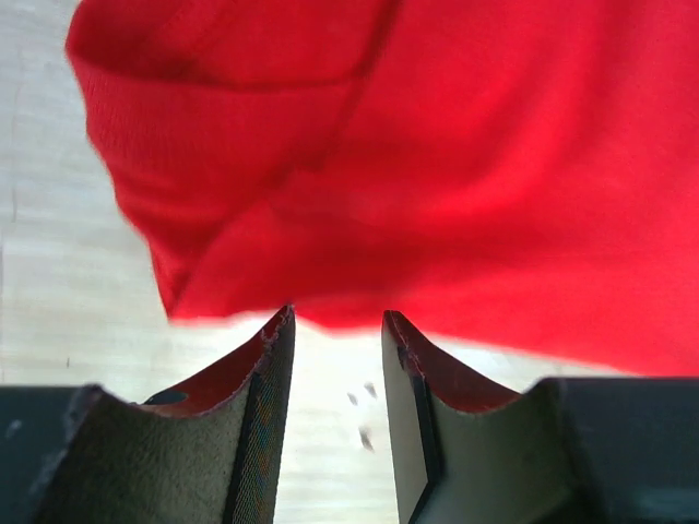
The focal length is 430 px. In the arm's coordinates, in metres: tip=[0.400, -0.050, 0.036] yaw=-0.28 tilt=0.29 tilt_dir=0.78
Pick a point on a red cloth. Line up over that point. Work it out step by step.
Red cloth: pixel (437, 164)
Spot straight below the gripper: (335, 290)
Offset right in the picture ≈ 0.036 m
Offset up in the picture ≈ 0.046 m
Picture right, in the arm's axes = (cos(yaw), sin(yaw)) = (cos(-0.28), sin(-0.28)) = (0.961, -0.276)
Picture up, in the arm's axes = (-sin(yaw), cos(yaw)) = (0.276, 0.961)
Move = offset right × picture right + offset up × picture up = 0.036 × (0.961, -0.276) + 0.046 × (0.276, 0.961) = (0.047, 0.034) m
Target = tip + move = (0.400, -0.050) + (0.047, 0.034) = (0.447, -0.016) m
Distance to move = √(0.047² + 0.034²) = 0.058 m
Already lined up (within 0.02 m)? 0.058 ≥ 0.02, so no
